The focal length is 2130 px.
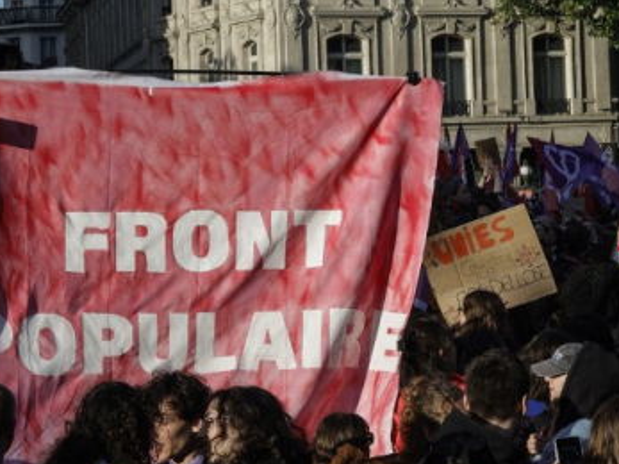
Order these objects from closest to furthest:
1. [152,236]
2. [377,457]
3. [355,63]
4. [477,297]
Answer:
[377,457] → [152,236] → [477,297] → [355,63]

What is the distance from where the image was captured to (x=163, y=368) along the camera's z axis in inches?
311

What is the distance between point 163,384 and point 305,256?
136 centimetres

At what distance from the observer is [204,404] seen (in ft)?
22.9

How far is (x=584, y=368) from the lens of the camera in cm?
835

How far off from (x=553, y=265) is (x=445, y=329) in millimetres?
7070

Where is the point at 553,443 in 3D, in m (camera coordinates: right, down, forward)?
(0.83, 0.72, 7.27)

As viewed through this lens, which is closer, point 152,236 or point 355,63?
point 152,236

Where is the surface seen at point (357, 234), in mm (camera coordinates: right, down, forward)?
(185, 10, 8197)

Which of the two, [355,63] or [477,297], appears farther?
[355,63]

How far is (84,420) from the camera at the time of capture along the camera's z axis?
664cm

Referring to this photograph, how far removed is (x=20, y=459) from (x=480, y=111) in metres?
52.5

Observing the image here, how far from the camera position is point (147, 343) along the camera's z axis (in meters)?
7.92

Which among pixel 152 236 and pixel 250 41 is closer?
pixel 152 236

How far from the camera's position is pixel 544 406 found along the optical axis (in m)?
8.79

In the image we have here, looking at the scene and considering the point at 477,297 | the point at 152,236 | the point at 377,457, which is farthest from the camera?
the point at 477,297

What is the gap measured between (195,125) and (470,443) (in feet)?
6.80

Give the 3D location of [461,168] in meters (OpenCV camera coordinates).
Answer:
(2.15, -0.90, 30.24)

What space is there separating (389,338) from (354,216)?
487mm

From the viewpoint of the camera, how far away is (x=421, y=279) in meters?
11.2

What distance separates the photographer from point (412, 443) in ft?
25.0

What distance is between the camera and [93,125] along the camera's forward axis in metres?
8.00

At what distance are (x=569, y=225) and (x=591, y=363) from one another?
8.74 meters
